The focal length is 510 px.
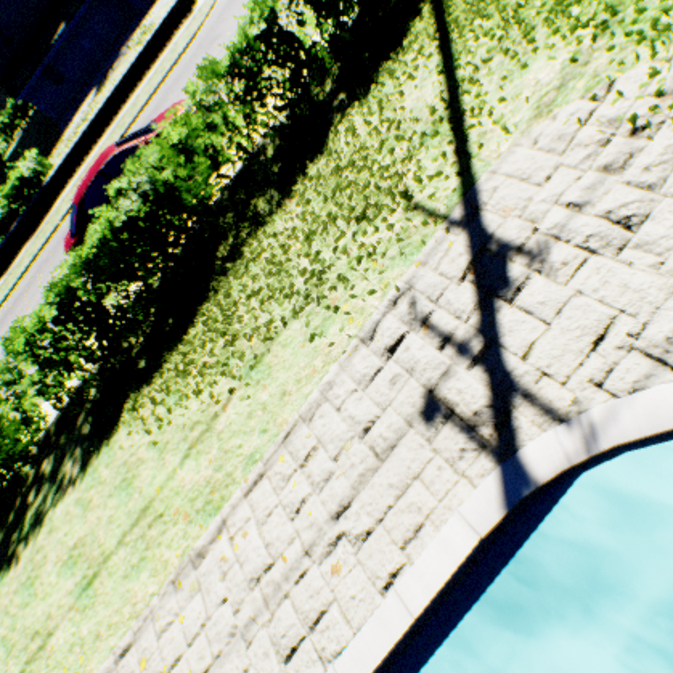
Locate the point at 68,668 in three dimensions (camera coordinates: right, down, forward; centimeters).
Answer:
(-352, 436, 697)

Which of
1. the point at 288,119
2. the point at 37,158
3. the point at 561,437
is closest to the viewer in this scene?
the point at 561,437

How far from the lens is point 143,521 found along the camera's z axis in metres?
7.31

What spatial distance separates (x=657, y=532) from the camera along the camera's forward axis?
18.8ft

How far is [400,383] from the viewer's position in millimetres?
5299

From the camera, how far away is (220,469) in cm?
666

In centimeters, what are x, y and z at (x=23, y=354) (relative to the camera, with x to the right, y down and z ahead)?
(-557, 30, 923)

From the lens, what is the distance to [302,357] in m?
6.55

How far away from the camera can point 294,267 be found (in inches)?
299

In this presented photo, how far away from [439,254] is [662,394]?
9.00ft

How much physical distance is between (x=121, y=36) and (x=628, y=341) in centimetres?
4203

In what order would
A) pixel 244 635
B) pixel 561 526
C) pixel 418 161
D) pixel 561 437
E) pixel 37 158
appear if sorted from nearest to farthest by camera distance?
pixel 561 437
pixel 561 526
pixel 244 635
pixel 418 161
pixel 37 158

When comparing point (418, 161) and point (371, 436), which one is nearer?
point (371, 436)

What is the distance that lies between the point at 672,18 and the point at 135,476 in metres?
8.85

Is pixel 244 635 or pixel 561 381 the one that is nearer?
pixel 561 381

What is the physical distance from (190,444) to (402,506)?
3.80 metres

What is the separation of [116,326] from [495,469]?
7.89 meters

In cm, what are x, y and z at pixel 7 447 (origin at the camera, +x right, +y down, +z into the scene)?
(-622, 208, 988)

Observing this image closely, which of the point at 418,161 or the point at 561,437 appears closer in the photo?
the point at 561,437

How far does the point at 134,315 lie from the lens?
9677 millimetres

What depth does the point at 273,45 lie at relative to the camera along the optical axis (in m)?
8.78

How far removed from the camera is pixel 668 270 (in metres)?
3.98

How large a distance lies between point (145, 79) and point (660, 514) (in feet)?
78.1
